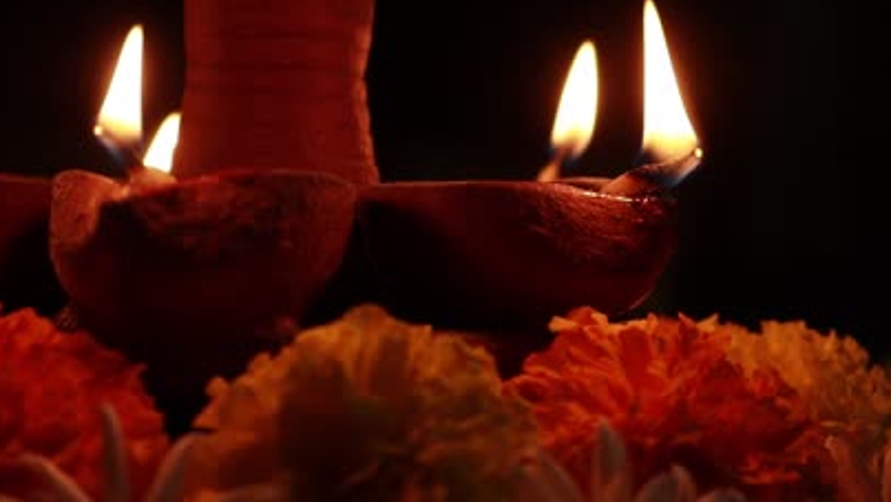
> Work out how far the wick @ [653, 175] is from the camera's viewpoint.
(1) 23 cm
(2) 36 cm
2
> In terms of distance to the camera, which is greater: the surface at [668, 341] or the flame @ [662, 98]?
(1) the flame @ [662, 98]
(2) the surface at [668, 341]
1
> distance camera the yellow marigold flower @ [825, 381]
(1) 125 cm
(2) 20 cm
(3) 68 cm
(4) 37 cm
4
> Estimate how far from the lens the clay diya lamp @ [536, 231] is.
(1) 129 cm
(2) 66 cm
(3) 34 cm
3
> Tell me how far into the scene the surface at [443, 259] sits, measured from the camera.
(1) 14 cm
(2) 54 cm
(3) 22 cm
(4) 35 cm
4
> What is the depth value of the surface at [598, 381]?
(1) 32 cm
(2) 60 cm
1
